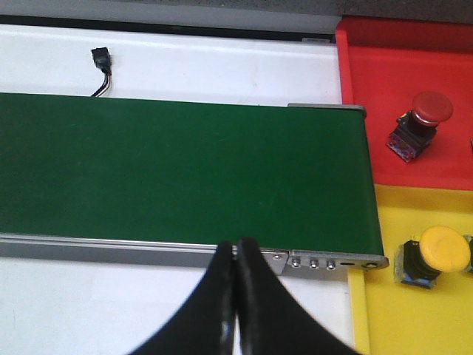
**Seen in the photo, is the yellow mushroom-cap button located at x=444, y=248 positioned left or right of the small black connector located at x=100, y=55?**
right

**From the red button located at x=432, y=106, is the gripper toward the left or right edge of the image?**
left

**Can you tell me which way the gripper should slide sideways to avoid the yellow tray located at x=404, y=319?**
left

